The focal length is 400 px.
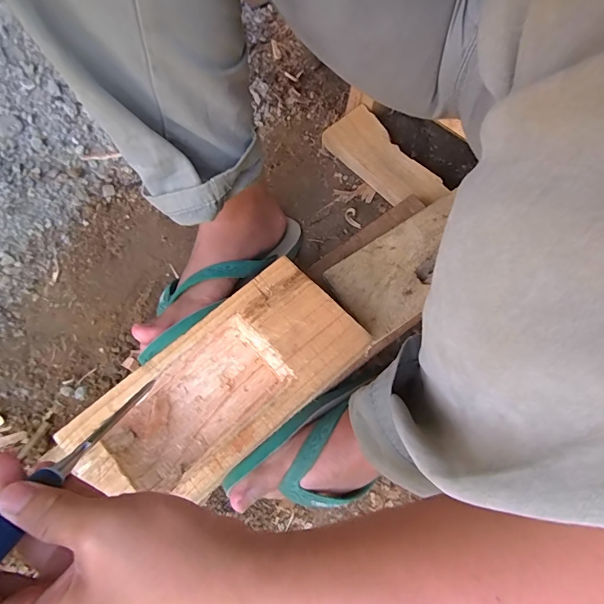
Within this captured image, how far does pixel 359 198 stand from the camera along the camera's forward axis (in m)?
0.538

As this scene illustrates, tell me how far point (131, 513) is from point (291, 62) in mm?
627

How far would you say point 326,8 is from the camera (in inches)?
11.01

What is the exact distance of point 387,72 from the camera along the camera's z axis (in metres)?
0.341

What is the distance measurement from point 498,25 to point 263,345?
0.301m

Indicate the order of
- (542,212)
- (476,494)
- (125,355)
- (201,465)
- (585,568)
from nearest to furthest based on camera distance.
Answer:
(542,212) < (476,494) < (585,568) < (201,465) < (125,355)

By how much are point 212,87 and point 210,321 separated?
19.1 cm

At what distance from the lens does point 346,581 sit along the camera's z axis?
17.2 cm

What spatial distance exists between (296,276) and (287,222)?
152mm

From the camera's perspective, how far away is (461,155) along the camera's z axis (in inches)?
22.82

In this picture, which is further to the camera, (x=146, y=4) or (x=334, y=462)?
(x=334, y=462)

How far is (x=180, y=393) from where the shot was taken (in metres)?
0.382

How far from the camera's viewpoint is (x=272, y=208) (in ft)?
1.554

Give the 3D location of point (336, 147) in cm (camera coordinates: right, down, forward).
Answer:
(4.5, -20.6, 53.4)

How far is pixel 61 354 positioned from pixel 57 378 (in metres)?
0.026

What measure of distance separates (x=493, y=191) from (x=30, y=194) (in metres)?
0.568

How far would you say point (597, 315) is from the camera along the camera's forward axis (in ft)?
0.212

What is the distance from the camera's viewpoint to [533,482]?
0.099 m

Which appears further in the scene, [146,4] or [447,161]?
[447,161]

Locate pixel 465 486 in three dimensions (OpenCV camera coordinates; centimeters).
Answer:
(5.3, 6.0, 13.0)

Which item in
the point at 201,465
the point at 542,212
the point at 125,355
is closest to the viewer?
the point at 542,212

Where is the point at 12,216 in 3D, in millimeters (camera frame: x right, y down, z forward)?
(-347, -103, 482)

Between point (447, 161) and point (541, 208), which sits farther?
point (447, 161)
